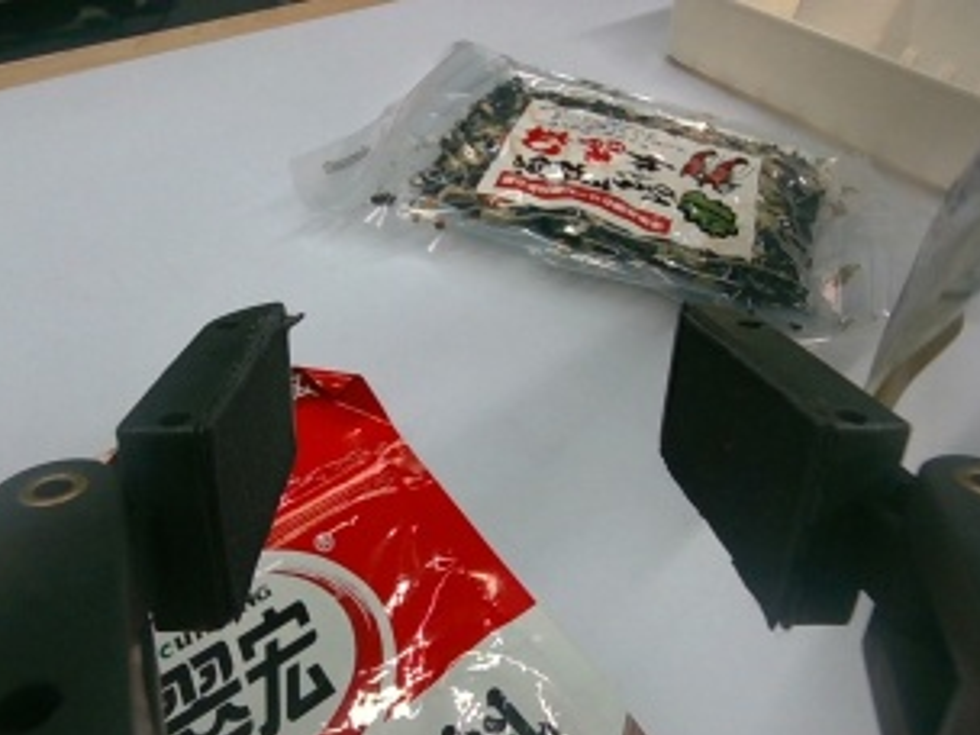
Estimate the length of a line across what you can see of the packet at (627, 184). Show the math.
Real size ≈ 23.0 cm
Edge pixels: (378, 121), (850, 242)
Size in pixels = √((850 − 378)² + (242 − 121)²) = 487 px
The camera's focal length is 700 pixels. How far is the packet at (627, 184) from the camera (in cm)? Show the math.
Depth = focal length × real size / size in pixels = 700 × 23.0 / 487 = 33.1 cm
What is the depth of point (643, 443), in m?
0.237
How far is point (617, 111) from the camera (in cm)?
37.0
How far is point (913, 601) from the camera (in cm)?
7.0
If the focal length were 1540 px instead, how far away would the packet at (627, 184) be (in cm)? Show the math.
Depth = focal length × real size / size in pixels = 1540 × 23.0 / 487 = 72.7 cm
